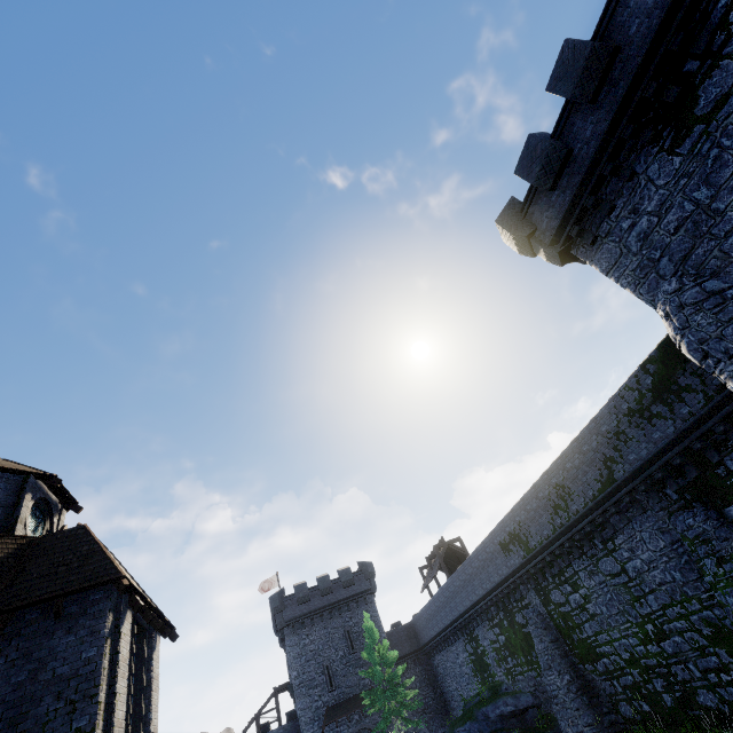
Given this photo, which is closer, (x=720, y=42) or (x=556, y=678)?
(x=720, y=42)

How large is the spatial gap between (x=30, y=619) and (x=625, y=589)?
74.1ft

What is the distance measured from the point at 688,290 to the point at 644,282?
1.34 m

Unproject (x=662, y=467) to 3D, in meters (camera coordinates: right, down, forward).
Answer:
(11.56, 3.96, 14.31)

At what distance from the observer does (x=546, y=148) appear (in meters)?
12.5

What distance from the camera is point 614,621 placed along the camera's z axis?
17.5 meters

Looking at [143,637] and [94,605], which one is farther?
[143,637]

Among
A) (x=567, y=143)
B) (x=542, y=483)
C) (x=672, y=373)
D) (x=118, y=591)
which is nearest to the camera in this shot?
(x=118, y=591)

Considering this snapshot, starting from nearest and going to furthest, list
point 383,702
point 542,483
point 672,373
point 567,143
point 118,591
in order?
point 118,591, point 567,143, point 672,373, point 542,483, point 383,702

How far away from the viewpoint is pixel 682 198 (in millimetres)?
9984

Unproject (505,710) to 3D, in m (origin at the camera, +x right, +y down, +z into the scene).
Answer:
(7.95, 19.66, 20.94)

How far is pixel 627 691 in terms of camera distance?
1736cm

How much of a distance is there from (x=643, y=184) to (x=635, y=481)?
37.3 feet

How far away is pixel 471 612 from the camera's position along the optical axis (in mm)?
28922

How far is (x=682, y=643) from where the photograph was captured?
1470 cm

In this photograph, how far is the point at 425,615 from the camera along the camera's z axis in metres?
37.4

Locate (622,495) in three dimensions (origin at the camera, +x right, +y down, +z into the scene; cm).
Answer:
(1097, 552, 1570)

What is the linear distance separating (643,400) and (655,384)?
0.83m

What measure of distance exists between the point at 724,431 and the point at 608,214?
8.12 m

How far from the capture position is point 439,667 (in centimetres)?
3731

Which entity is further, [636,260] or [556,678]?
[556,678]

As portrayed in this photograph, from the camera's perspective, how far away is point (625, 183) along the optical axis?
1126 cm

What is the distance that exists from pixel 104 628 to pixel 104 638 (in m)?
0.27
